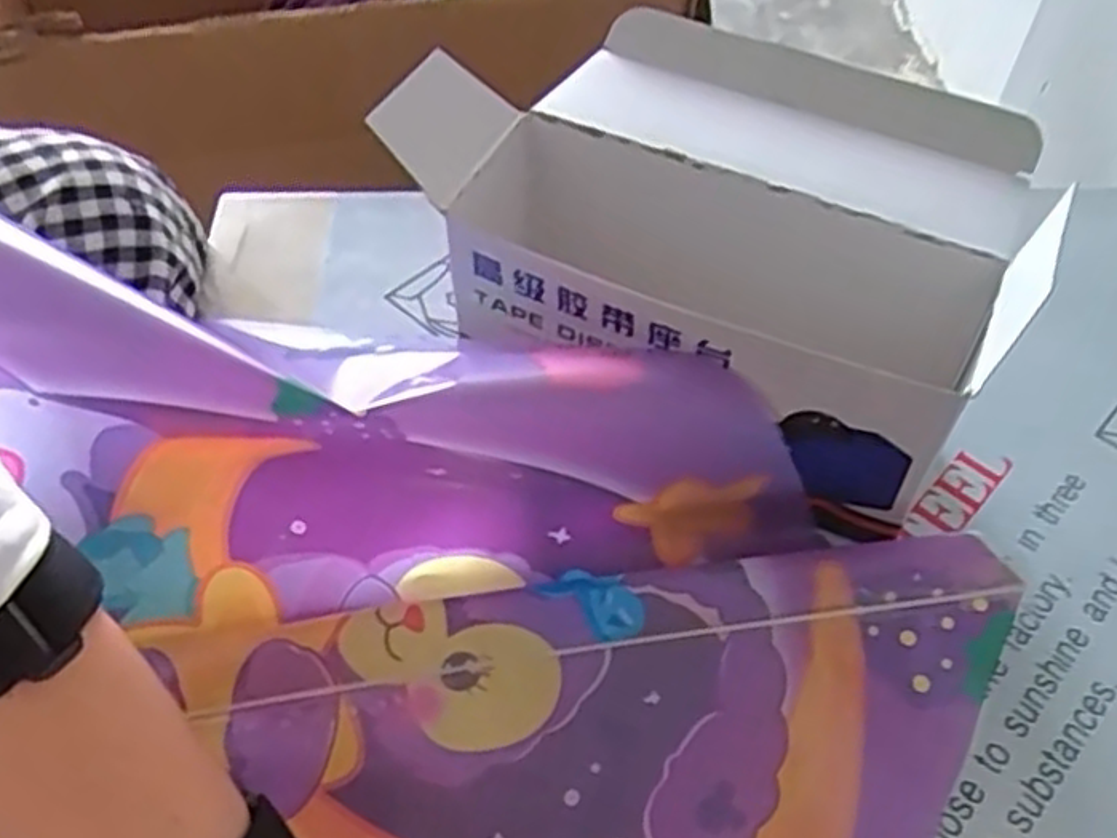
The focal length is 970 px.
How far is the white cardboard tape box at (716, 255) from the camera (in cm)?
44.0
